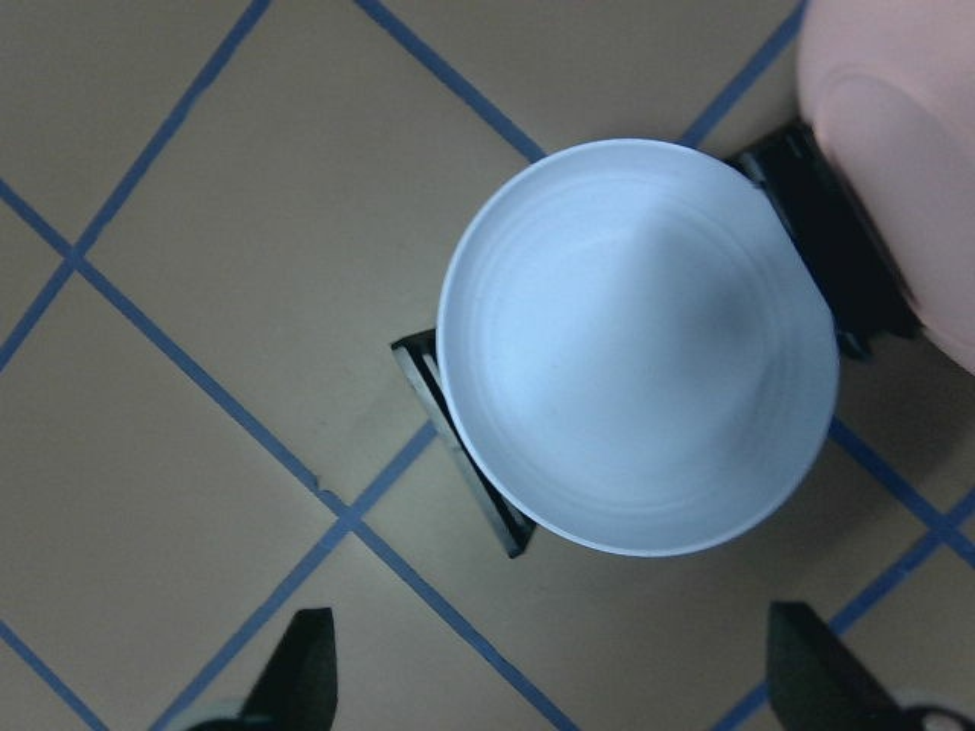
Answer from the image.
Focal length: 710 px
Q1. sideways + vertical offset from gripper axis to the plate at column 637, row 358
A. right: 6.5 cm / down: 3.7 cm B. right: 6.5 cm / up: 3.7 cm C. left: 6.5 cm / down: 3.7 cm D. left: 6.5 cm / up: 3.7 cm
A1. B

Q2. In the direction the gripper is pointing, how far off is the plate at column 637, row 358?
A. 13.2 cm B. 7.7 cm C. 4.4 cm D. 22.7 cm
A2. D

